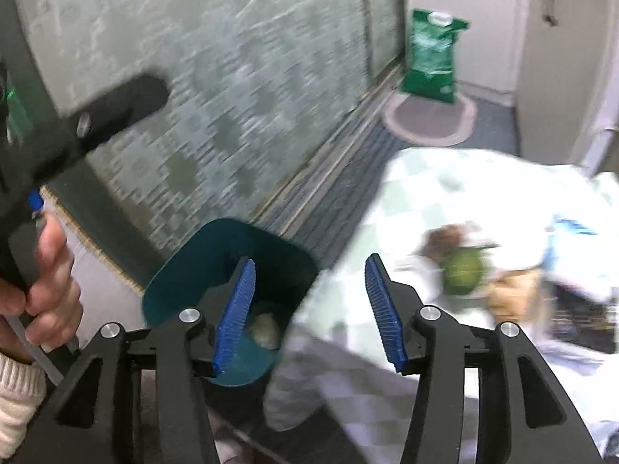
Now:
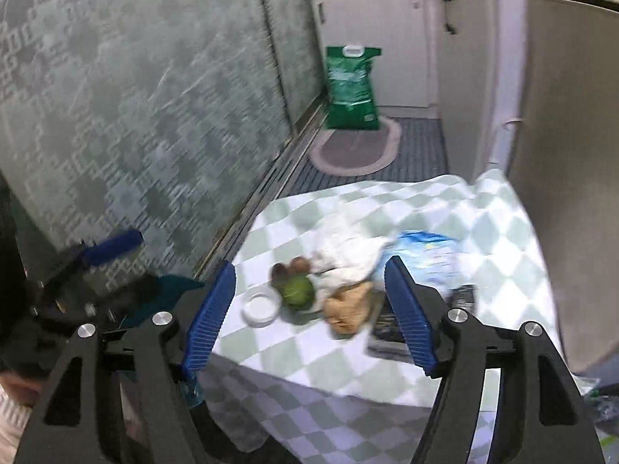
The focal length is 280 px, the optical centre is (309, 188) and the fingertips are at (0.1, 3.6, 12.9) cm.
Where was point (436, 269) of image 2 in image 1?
[591, 264]
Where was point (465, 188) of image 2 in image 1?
[589, 184]
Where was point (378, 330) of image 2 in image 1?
[556, 330]
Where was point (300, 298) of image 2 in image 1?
[469, 279]
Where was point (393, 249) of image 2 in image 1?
[553, 234]
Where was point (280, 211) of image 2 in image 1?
[415, 165]
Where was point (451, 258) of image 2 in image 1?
[602, 255]
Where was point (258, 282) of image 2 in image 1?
[402, 250]
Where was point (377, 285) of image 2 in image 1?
[548, 274]
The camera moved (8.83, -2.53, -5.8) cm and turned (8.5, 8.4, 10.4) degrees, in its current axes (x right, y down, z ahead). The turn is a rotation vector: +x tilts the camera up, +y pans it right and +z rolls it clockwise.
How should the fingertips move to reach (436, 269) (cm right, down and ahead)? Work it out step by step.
Match in image 1: (591, 264)
Lens distortion: too large to triangulate
Estimated depth ≈ 17.9 cm
Right of the camera ≈ 9.1 cm
Down from the camera ≈ 5.8 cm
From the fingertips = (right, down, depth) − fingertips = (9.1, 5.8, 17.9) − (0.1, 3.6, 12.9) = (9.0, 2.2, 5.0) cm
Would the fingertips close on that exact spot? no
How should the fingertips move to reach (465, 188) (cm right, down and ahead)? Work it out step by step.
Match in image 1: (589, 184)
Lens distortion: too large to triangulate
Estimated depth ≈ 28.2 cm
Right of the camera ≈ 17.7 cm
Down from the camera ≈ 0.1 cm
From the fingertips = (right, down, depth) − fingertips = (17.7, 0.1, 28.2) − (0.1, 3.6, 12.9) = (17.6, -3.5, 15.3) cm
Would the fingertips close on that exact spot? no
